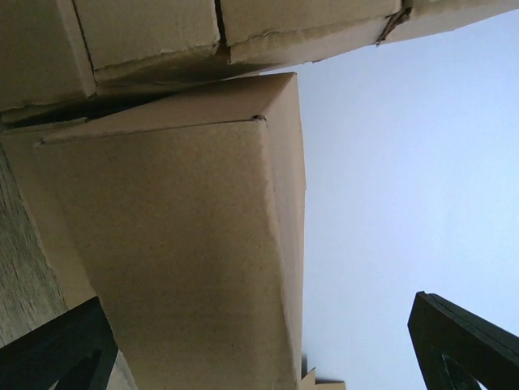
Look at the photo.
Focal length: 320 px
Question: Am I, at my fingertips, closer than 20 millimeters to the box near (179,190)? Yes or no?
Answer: no

